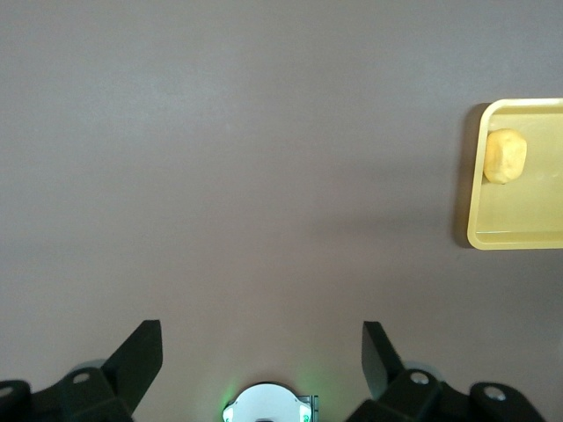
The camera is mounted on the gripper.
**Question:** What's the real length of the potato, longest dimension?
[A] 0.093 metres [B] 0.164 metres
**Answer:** [A] 0.093 metres

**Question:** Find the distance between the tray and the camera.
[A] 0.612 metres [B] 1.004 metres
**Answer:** [A] 0.612 metres

